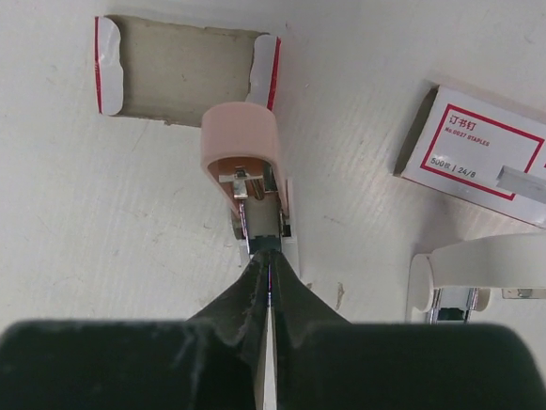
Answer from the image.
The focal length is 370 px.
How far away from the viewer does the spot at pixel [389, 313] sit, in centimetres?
Roughly 18.3 centimetres from the viewpoint.
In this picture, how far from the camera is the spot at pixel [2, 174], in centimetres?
Maybe 17.4 centimetres.
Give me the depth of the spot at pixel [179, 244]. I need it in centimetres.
17.9 centimetres, roughly.
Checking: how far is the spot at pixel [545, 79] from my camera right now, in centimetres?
The camera is 14.9 centimetres from the spot at pixel [545, 79].
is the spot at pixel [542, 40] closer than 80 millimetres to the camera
no
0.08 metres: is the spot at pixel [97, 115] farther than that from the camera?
yes
